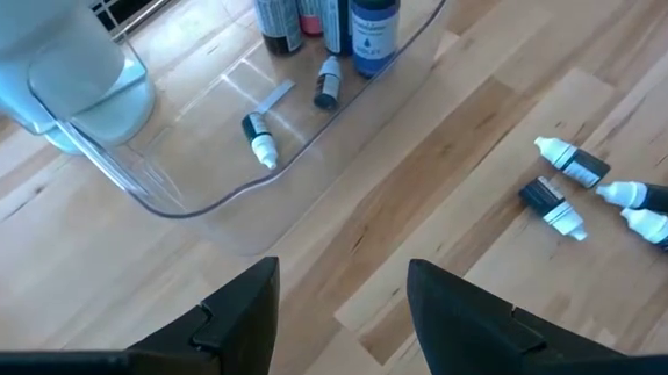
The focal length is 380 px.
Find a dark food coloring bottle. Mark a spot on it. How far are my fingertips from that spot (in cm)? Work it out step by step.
Where the fingertips would meet: at (350, 278), depth ≈ 11.0 cm
Dark food coloring bottle: at (540, 195), depth ≈ 25.5 cm
Forward = object depth − fingertip depth = 25.5 − 11.0 = 14.5 cm
Right of the fingertips ≈ 14.4 cm
Down from the fingertips ≈ -3.1 cm
Total distance = √(forward² + right² + down²) = √(14.5² + 14.4² + (-3.1)²) = 20.7 cm
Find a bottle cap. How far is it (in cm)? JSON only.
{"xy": [623, 193], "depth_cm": 25.1}
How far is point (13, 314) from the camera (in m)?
0.276
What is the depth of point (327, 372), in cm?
24.1
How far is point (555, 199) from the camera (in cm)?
25.1
